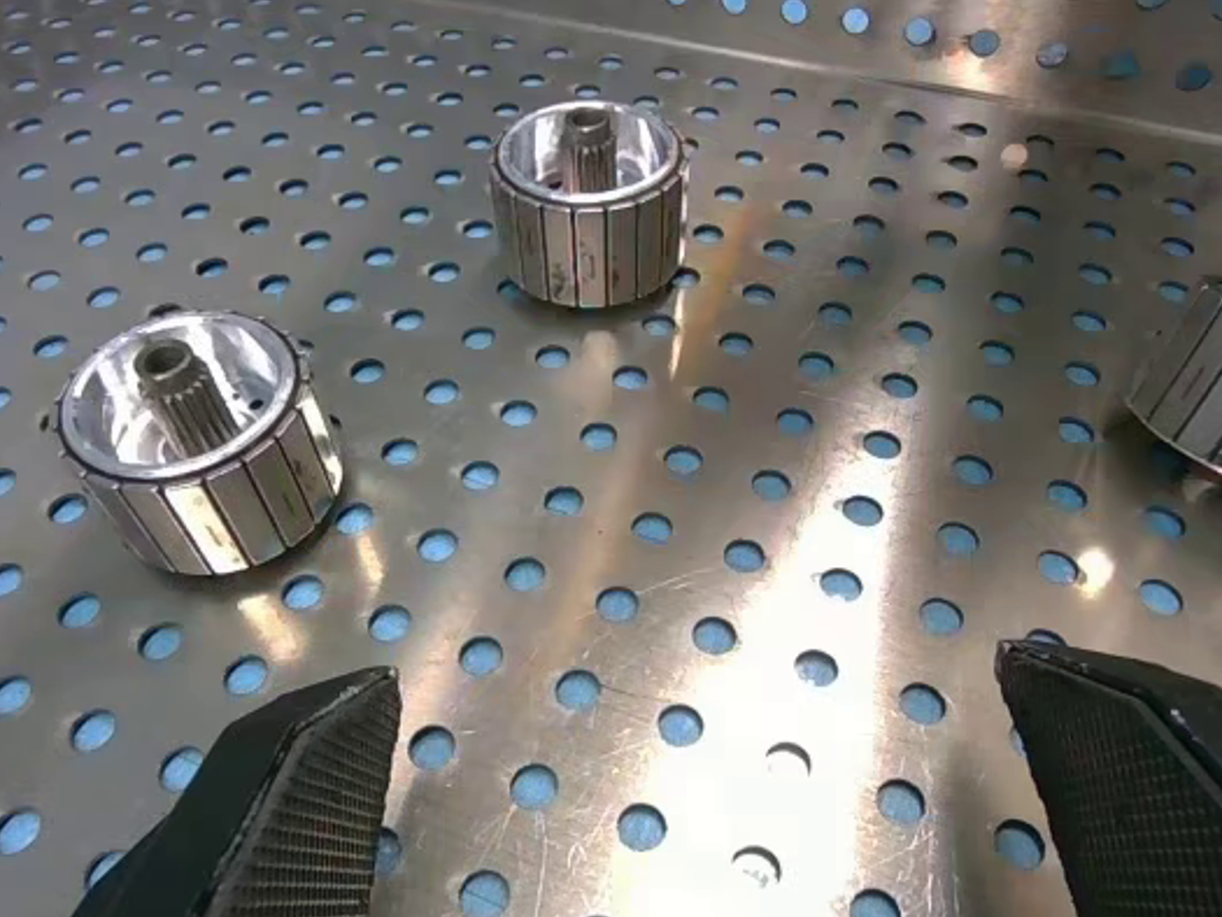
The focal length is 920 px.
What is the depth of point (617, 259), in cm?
16.8
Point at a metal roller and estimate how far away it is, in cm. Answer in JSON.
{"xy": [196, 436], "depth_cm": 12.9}
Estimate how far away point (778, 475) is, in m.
0.155
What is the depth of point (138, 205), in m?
0.199
